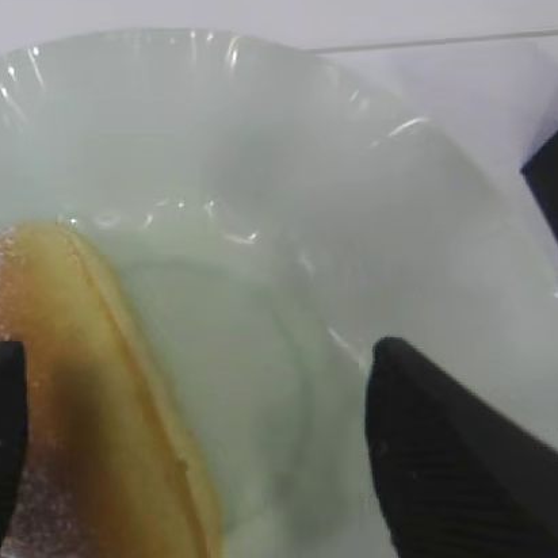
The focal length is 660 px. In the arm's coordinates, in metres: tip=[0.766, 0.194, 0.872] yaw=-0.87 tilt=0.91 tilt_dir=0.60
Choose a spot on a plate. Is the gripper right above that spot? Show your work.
Plate: at (457, 260)
Spot straight below the gripper: (172, 441)
Gap right in the picture ≈ 0.091 m
Gap up in the picture ≈ 0.061 m
Picture right, in the arm's axes = (cos(yaw), sin(yaw)) = (cos(-0.87), sin(-0.87)) = (0.645, -0.764)
Picture up, in the arm's axes = (-sin(yaw), cos(yaw)) = (0.764, 0.645)
Move = gap right * picture right + gap up * picture up = 0.091 * (0.645, -0.764) + 0.061 * (0.764, 0.645) = (0.105, -0.030) m
Target = tip + move = (0.766, 0.194) + (0.105, -0.030) = (0.871, 0.164) m
Length of the move = sqrt(0.105^2 + (-0.030)^2) = 0.109 m
Lined up (within 0.02 m)? 0.109 >= 0.02, so no
